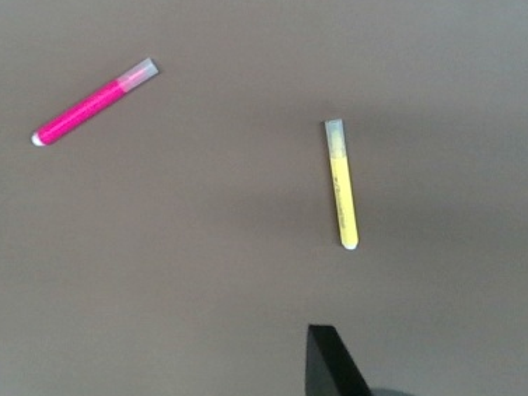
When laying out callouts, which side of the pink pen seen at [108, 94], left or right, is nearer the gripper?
Right.
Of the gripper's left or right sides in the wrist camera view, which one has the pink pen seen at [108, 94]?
Left.
